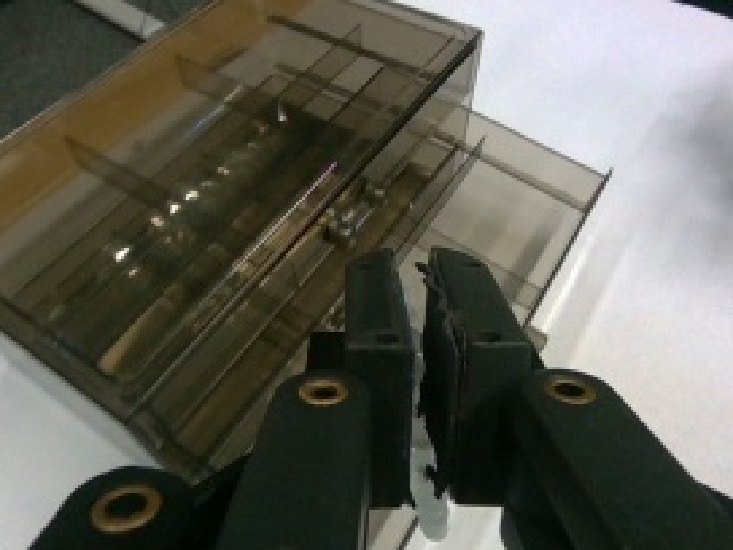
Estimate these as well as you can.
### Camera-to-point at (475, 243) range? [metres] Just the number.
0.340

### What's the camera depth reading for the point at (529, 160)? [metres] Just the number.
0.307

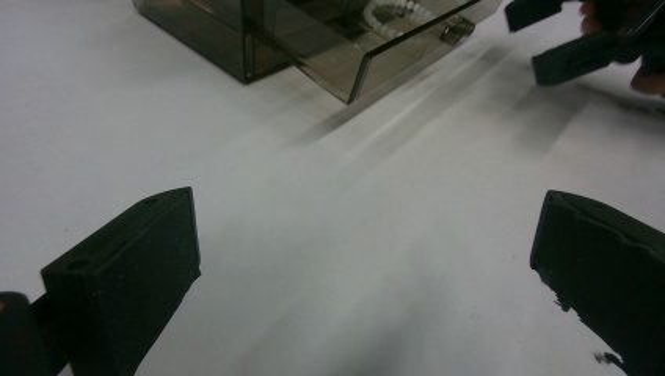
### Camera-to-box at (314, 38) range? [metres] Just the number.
0.177

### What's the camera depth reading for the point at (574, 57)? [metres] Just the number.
0.213

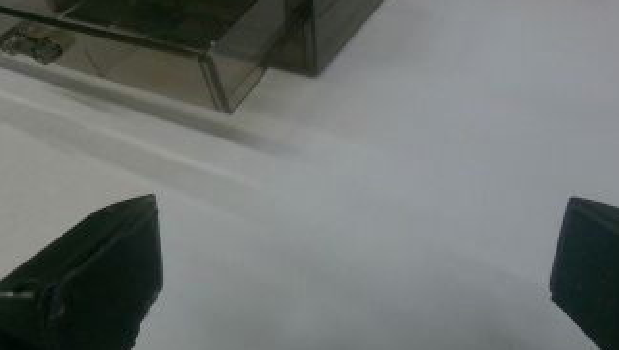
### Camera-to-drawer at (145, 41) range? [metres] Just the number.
0.177

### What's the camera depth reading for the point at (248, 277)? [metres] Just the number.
0.161

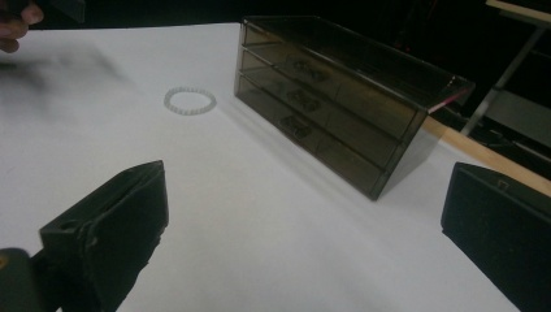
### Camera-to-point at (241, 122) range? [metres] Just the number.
0.344

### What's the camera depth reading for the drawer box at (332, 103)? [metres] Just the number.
0.276

